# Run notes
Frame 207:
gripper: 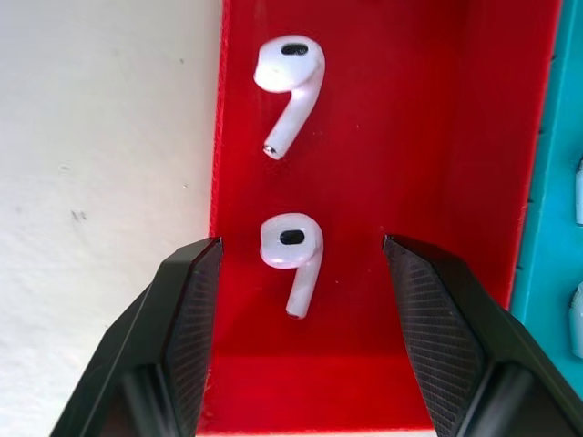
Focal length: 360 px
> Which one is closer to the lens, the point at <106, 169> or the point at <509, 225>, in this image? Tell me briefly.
Going with the point at <509, 225>.
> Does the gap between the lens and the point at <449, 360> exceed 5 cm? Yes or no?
Yes.
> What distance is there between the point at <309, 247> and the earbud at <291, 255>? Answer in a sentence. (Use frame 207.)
That's roughly 0.6 cm.
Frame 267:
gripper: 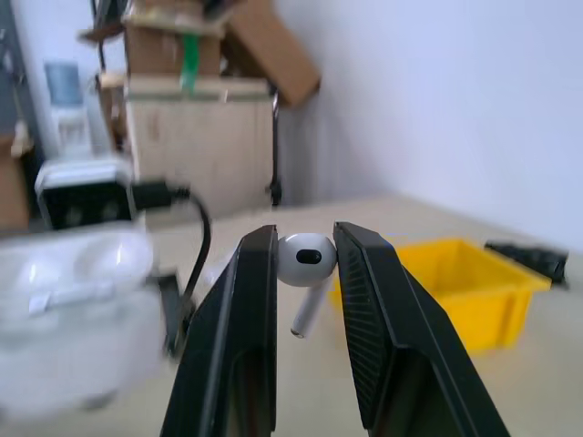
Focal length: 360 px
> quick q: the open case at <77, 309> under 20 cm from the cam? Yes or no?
Yes.
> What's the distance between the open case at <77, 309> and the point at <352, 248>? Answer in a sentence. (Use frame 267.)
It's about 8.0 cm.
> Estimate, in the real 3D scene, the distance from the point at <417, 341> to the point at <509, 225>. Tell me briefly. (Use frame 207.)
Best guess: 4.6 cm.
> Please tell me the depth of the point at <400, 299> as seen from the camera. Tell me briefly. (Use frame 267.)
Estimated at 6.6 cm.
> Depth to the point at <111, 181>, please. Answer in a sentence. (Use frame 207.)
That's 12.4 cm.
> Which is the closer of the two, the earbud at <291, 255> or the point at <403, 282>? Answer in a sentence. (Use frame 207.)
The point at <403, 282> is closer.
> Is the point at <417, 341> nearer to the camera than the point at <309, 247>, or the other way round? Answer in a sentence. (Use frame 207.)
That would be the point at <417, 341>.
